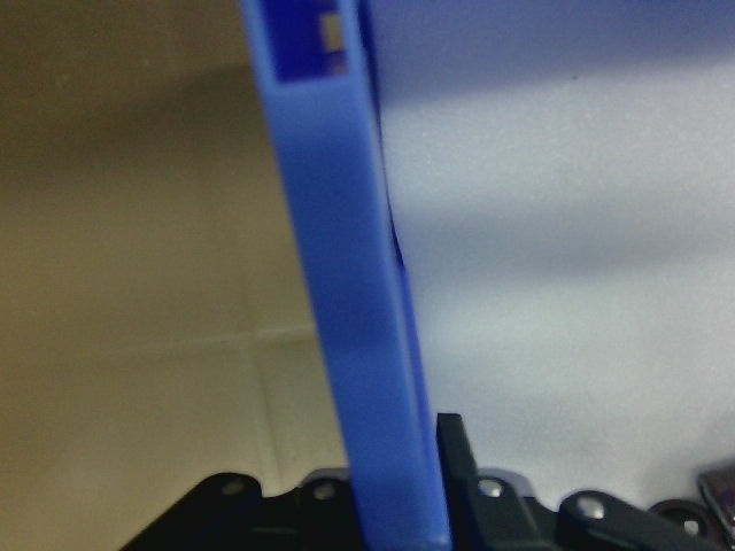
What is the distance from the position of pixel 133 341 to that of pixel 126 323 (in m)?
0.011

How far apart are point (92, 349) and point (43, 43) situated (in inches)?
5.85

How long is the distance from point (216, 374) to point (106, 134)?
0.135 metres

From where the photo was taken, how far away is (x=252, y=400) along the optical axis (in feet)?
0.986

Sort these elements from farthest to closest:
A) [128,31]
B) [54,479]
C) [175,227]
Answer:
1. [54,479]
2. [175,227]
3. [128,31]

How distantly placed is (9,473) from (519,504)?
0.316 metres

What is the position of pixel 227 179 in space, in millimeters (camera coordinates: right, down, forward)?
(-70, -47, 258)

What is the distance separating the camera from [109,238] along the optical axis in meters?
0.261

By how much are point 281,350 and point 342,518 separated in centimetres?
18.9

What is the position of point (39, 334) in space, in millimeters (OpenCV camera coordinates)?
(-171, 30, 273)

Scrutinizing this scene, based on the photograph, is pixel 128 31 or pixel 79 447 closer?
pixel 128 31

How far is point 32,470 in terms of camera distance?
303 millimetres

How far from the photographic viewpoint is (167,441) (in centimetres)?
30.4

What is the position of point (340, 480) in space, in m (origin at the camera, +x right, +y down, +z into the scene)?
(-0.007, 0.046, 0.119)

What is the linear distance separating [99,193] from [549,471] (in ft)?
0.930

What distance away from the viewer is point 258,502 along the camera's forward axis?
109 millimetres

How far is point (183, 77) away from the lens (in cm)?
23.9

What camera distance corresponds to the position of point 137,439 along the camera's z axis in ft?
0.988

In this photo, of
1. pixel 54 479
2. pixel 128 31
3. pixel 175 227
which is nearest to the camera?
pixel 128 31

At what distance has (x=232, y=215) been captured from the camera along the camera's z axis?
0.265 m

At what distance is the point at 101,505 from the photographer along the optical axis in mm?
316
